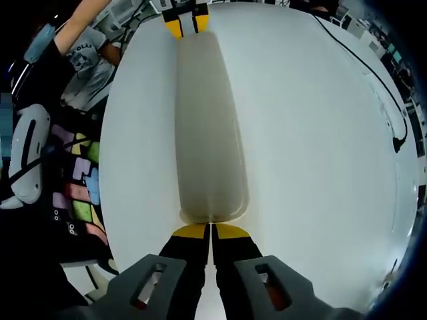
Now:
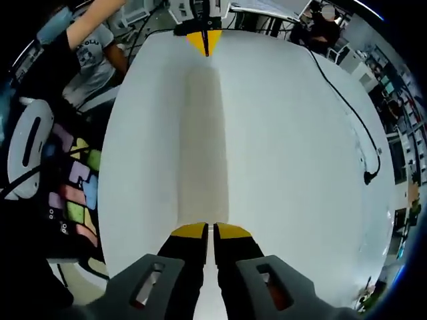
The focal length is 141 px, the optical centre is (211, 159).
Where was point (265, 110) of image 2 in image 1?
[280, 70]
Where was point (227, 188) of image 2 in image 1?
[246, 162]
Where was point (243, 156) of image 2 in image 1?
[262, 121]
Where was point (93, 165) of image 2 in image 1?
[93, 157]
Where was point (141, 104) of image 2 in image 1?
[138, 84]
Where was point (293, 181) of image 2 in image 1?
[325, 149]
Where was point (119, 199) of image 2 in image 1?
[120, 189]
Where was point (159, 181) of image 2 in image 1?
[162, 163]
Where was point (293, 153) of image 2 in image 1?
[320, 116]
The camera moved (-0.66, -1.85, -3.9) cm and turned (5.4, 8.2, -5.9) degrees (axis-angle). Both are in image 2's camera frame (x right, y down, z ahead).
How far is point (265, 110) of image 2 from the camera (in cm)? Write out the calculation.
In image 1: (280, 70)
Lens distortion: too large to triangulate
Depth by eye ≈ 22.1 cm
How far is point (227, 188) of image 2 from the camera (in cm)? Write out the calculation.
In image 1: (246, 162)
Lens distortion: small
Without the rotation = (246, 162) rotated by (-5.4, -8.2, 5.9) degrees = (224, 178)
Shift in y = 178 - 188 = -10 px
Pixels from centre = 178 - 159 = 19 px
Depth = (focal length × move down - pixels from centre × move ahead) / shift = (141 × (-1.85) - 19 × (-3.9)) / (-10) = (-260.85 - (-74.1)) / (-10) = -186.75 / (-10) = 18.7 cm
